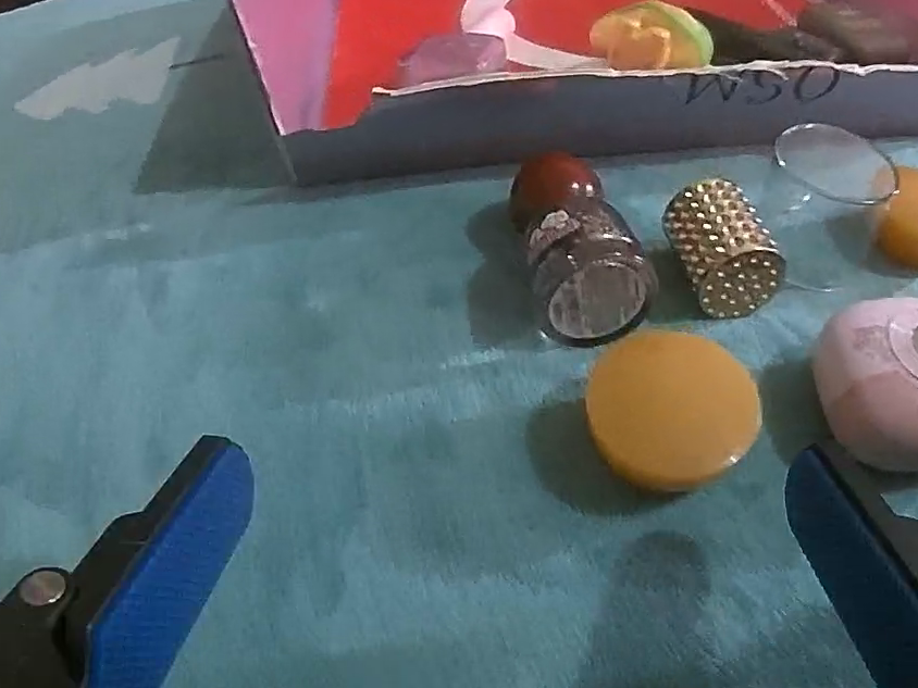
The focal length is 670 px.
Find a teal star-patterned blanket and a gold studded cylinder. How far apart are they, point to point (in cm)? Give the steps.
Teal star-patterned blanket: pixel (196, 379), depth ≈ 15.5 cm
Gold studded cylinder: pixel (723, 249), depth ≈ 16.1 cm
Offset in the image plane ≈ 13.6 cm
Depth offset = 16.1 - 15.5 = 0.6 cm
Total distance = sqrt(offset in the image plane^2 + depth offset^2) = sqrt(13.6^2 + 0.6^2) = 13.6 cm
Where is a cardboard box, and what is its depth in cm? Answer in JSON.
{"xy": [740, 119], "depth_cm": 21.7}
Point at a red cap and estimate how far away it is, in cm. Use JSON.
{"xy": [553, 187], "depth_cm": 17.5}
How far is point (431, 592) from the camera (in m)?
0.119
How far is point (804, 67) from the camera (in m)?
0.197
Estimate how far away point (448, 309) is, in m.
0.174
